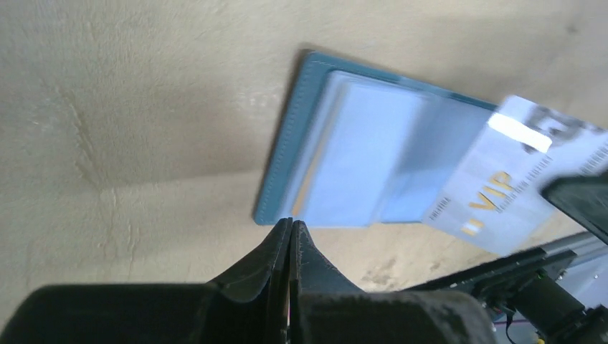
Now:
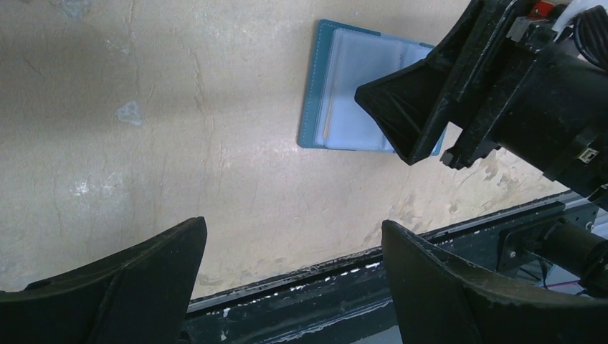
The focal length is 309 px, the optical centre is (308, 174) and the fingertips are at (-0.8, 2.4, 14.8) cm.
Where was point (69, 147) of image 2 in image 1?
out of view
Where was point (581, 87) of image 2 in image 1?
out of view
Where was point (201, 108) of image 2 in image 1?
[90, 178]
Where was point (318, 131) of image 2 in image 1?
[285, 208]
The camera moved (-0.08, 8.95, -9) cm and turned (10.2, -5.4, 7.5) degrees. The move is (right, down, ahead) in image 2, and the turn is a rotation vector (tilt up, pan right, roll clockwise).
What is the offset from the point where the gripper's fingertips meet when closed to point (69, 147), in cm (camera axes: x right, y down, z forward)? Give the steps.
Match in image 1: out of view, so can't triangulate
Depth by eye ≈ 21.1 cm
Right of the camera ≈ -16.6 cm
Down from the camera ≈ -1.9 cm
Offset = (right, down, depth) - fingertips = (-16.6, -1.9, 21.1) - (-0.8, 2.4, 14.8) = (-15.8, -4.3, 6.3) cm
If I closed now, would that point be between the fingertips? no
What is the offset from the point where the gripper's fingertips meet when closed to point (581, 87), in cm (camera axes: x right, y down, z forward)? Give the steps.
Match in image 1: out of view, so can't triangulate
Depth by eye ≈ 14.4 cm
Right of the camera ≈ 12.9 cm
Down from the camera ≈ -4.1 cm
Offset = (right, down, depth) - fingertips = (12.9, -4.1, 14.4) - (-0.8, 2.4, 14.8) = (13.7, -6.5, -0.4) cm
If I closed now, would that point be between the fingertips? no
